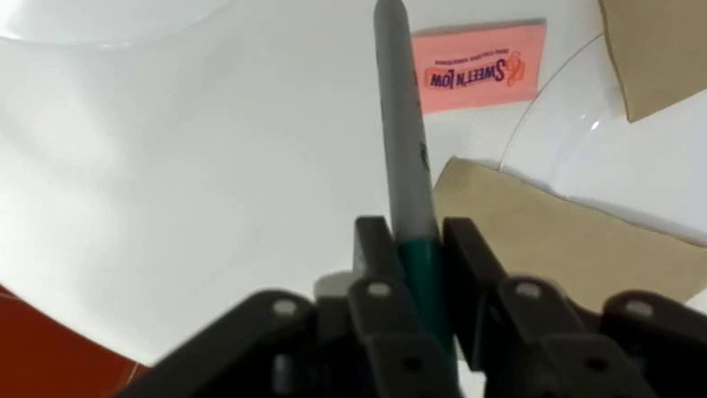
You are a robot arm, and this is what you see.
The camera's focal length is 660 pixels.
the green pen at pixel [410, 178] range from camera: 17.4 centimetres
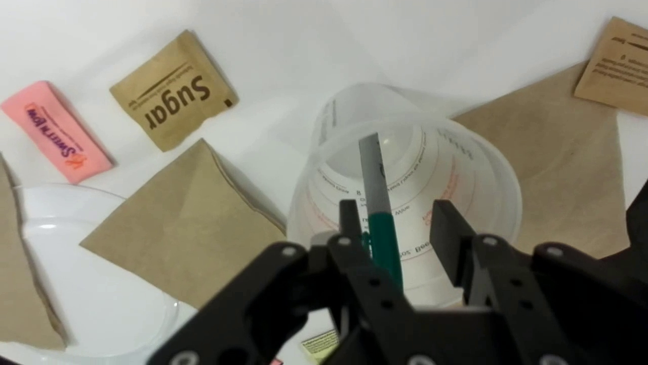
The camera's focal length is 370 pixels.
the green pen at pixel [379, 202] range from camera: 18.5 centimetres
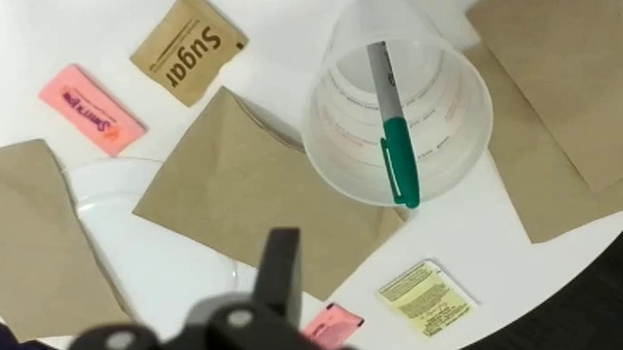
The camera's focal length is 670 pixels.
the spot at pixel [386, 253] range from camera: 50.4 centimetres
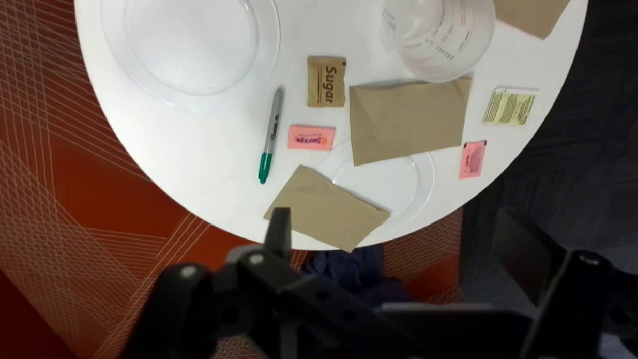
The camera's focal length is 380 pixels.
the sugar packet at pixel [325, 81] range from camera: 47.0 centimetres
